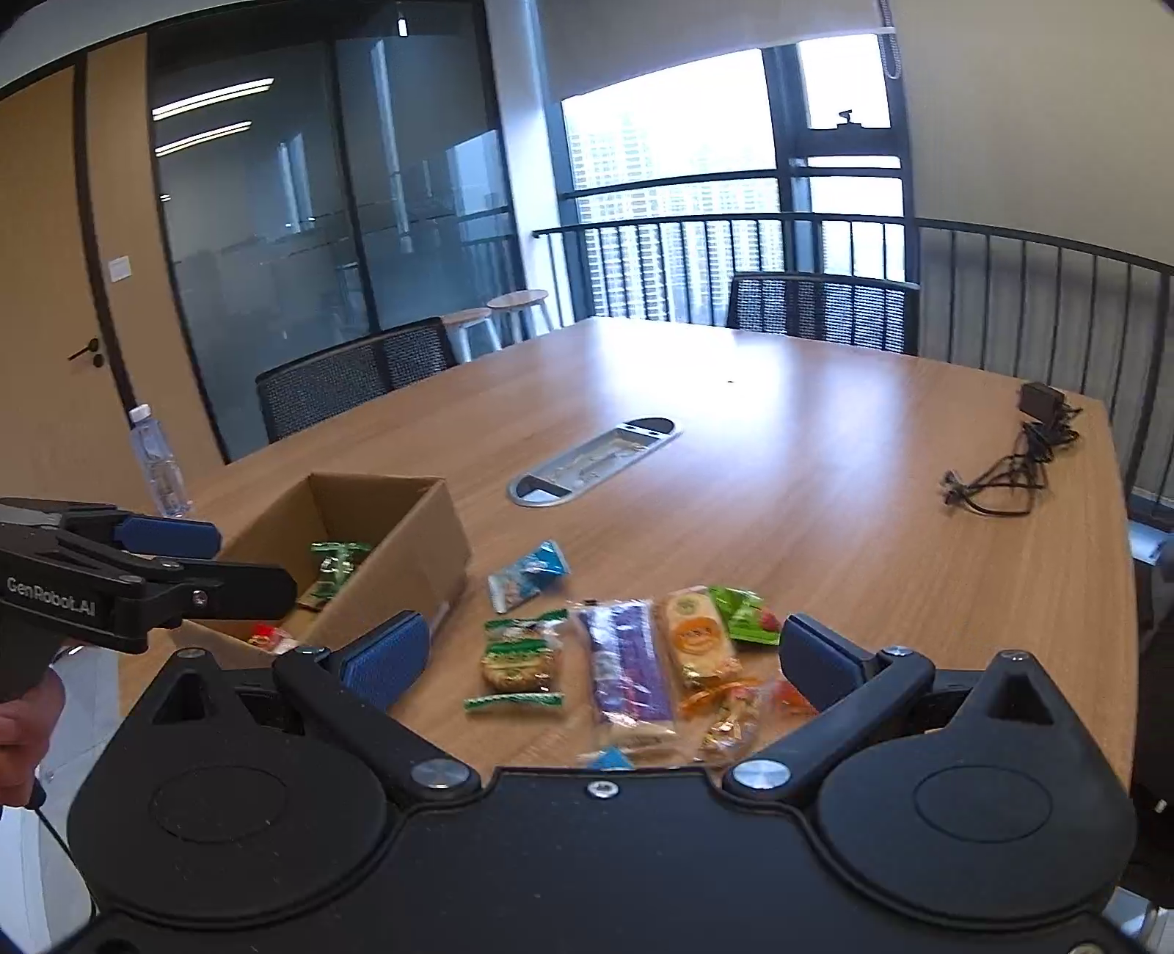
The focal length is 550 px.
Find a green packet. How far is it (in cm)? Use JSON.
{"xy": [748, 621], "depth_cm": 34.5}
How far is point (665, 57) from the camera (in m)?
1.726
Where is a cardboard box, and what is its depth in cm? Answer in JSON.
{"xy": [417, 561], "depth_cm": 36.8}
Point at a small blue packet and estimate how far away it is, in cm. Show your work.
Location: (515, 584)
Edge pixels: (490, 599), (562, 554)
Apparent size = √((562 - 490)² + (599 - 554)²) = 85 px
True size ≈ 7.0 cm
Depth = focal length × true size / apparent size = 550 × 7.0 / 85 = 45.3 cm
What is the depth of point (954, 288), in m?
1.348
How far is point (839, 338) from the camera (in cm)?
110.3
